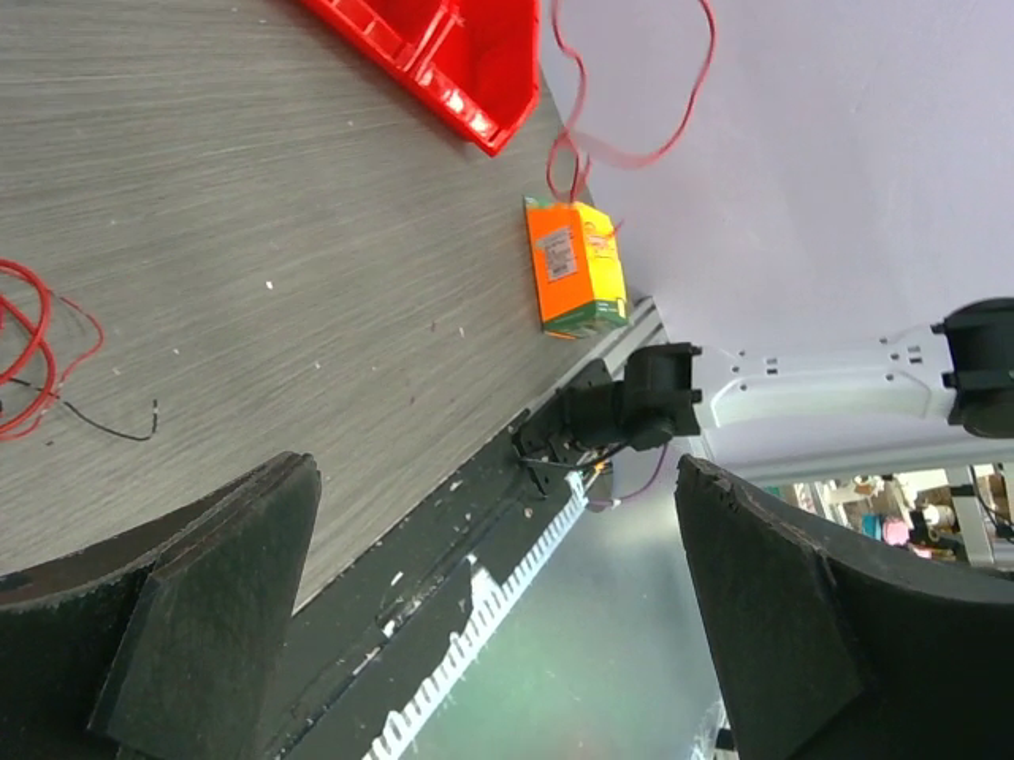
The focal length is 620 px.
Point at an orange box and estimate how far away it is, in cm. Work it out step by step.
Pixel: (572, 238)
Endpoints: (534, 271), (618, 258)
Apparent span = √((618 - 534)² + (271 - 258)²) = 85 px
Actual span ≈ 9.2 cm
Distance from the camera = focal length × actual span / apparent span = 620 × 9.2 / 85 = 67.1 cm
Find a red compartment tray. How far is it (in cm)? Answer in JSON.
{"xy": [463, 56], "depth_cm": 64.4}
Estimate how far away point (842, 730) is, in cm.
7.8
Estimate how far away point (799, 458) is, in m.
0.86
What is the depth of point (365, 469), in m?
0.44
